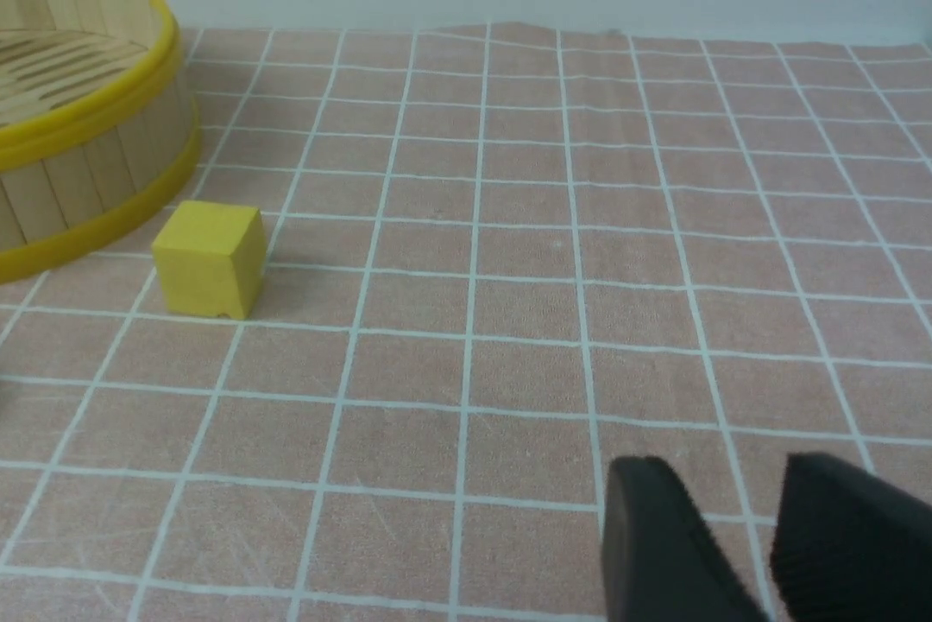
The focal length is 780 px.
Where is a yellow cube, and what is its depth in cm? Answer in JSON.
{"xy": [210, 240], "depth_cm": 31.8}
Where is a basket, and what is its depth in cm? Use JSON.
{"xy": [22, 128], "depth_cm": 32.5}
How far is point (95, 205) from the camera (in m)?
0.362
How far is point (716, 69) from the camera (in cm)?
49.4
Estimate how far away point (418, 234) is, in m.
0.376
